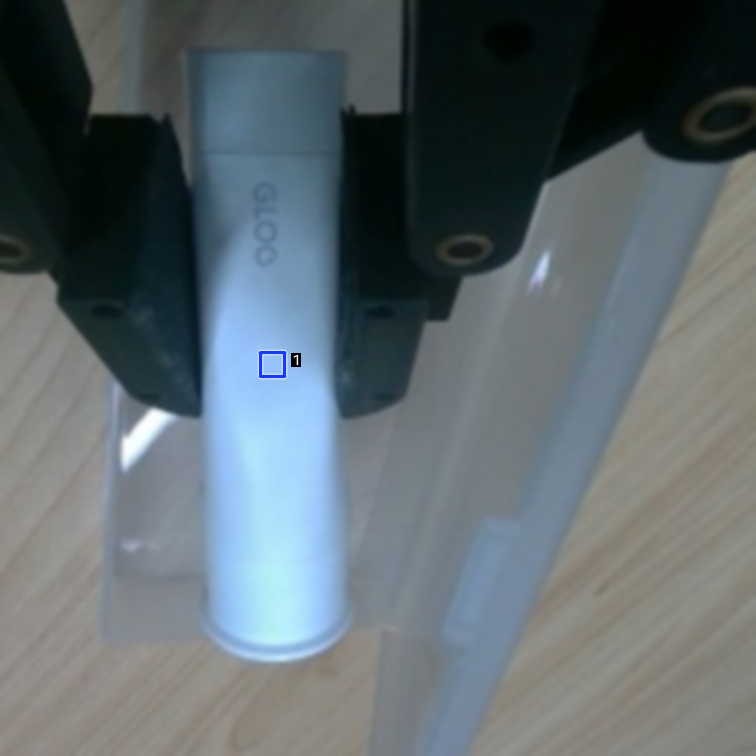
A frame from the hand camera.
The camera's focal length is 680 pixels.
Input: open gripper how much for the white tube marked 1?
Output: about 17 mm
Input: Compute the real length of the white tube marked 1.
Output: about 81 mm
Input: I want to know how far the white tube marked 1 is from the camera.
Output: about 88 mm
